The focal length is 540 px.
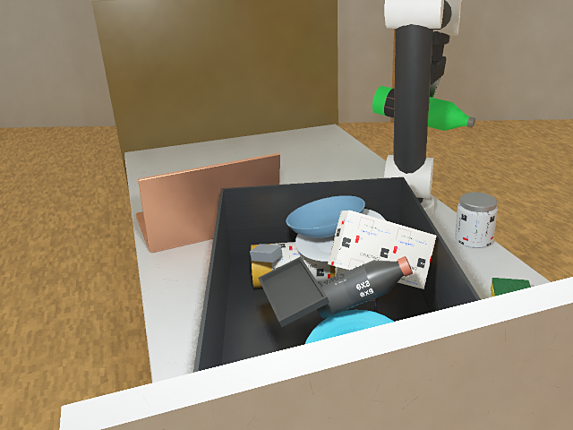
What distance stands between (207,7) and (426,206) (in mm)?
1016

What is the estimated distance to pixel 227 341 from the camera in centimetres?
98.0

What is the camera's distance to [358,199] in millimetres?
1105

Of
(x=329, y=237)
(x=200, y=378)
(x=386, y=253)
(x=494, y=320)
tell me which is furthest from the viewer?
(x=329, y=237)

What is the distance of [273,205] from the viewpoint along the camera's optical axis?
47.20 inches

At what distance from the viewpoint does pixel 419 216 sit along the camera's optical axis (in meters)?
1.056

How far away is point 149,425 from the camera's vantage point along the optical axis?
0.238 meters

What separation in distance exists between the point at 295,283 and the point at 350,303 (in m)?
0.100

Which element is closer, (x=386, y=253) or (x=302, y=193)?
(x=386, y=253)

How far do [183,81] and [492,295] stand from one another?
4.243 ft

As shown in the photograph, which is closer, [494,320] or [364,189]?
[494,320]

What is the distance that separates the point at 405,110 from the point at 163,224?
60.9 cm

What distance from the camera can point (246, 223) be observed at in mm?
1215

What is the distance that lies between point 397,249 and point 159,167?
108.0 centimetres

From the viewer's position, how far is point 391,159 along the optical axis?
135.0cm

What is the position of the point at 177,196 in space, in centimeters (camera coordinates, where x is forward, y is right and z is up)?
(122.0, -24.1, 4.1)

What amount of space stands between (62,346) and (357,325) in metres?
1.428

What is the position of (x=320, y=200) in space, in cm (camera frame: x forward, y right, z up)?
(115.7, 7.4, 3.1)

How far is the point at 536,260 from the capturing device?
2279 mm

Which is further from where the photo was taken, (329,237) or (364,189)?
(364,189)

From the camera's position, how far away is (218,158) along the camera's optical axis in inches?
72.52

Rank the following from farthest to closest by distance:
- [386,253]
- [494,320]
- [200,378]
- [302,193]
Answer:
[302,193], [386,253], [494,320], [200,378]

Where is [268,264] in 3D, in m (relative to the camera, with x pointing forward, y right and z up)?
(1.078, -0.036, -0.098)
